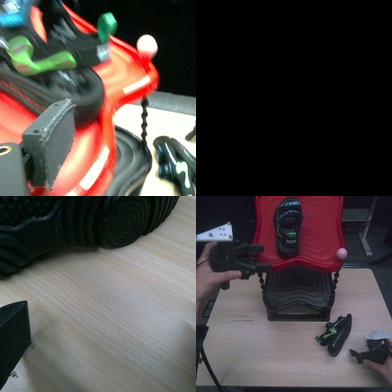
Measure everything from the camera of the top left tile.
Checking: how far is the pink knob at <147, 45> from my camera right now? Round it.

The pink knob at <147, 45> is at a depth of 11 in.

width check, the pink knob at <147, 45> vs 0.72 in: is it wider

Yes.

